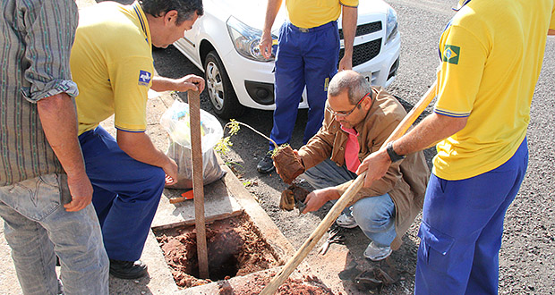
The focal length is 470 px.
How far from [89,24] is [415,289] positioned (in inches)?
91.3

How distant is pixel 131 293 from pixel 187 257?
22.9 inches

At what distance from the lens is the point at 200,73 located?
20.8 ft

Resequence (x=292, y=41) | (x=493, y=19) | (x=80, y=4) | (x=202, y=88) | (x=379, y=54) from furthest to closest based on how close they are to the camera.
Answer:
(x=80, y=4)
(x=379, y=54)
(x=292, y=41)
(x=202, y=88)
(x=493, y=19)

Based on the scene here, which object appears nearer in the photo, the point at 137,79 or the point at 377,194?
the point at 137,79

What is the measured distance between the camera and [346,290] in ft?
10.6

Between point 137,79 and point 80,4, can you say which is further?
point 80,4

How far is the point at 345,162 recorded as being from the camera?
3.63 m

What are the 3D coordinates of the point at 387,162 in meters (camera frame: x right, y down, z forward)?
(0.58, 0.08, 2.47)

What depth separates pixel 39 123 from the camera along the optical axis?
1.98 metres

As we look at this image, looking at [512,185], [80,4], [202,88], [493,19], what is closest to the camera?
[493,19]

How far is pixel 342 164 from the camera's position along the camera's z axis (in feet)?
11.6

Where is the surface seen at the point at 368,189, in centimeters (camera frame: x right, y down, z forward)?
(62, 29, 315)

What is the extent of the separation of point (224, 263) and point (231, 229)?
0.88 feet

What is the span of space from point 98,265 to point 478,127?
2.03 meters

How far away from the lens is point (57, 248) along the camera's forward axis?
228 centimetres

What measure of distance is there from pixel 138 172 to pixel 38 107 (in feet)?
2.83

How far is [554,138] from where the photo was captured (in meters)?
5.29

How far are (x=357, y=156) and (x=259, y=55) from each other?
5.85 ft

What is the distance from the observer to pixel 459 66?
2.02 m

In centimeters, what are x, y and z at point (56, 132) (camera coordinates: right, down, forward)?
(-92, -6, 193)

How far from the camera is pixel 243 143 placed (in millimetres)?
5008

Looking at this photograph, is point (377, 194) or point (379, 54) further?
point (379, 54)
